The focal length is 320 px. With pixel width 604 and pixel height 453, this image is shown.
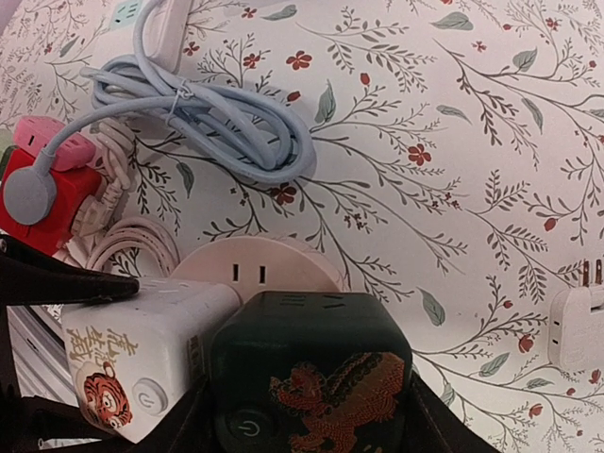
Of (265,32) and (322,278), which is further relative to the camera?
(265,32)

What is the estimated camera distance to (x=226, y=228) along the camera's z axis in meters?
0.206

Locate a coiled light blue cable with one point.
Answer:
(227, 132)

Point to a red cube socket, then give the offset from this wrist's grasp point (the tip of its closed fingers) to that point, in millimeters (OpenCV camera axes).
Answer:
(67, 203), offset (-153, -67, 75)

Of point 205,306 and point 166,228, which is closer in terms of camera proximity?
point 205,306

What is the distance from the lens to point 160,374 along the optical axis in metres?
0.084

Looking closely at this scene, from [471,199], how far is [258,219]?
5.30 inches

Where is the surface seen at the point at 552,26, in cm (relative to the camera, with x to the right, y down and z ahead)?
(20.5, -16.3, 17.4)

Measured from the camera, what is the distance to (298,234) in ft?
0.647

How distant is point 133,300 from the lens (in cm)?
9.8

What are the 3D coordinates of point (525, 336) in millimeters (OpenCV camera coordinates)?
(144, 73, 167)

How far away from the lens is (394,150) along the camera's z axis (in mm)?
191

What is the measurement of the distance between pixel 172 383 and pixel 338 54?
0.214m

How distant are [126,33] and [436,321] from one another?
31.0 cm

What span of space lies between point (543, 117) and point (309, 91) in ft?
0.549

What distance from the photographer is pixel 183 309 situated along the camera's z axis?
9.8 centimetres

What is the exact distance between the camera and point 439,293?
18.0 centimetres

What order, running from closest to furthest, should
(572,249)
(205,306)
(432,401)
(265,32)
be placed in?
(432,401), (205,306), (572,249), (265,32)

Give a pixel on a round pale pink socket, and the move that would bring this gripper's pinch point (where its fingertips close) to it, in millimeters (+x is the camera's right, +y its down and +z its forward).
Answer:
(284, 269), offset (-10, -33, 49)

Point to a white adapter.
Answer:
(580, 326)

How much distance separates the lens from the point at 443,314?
0.586ft
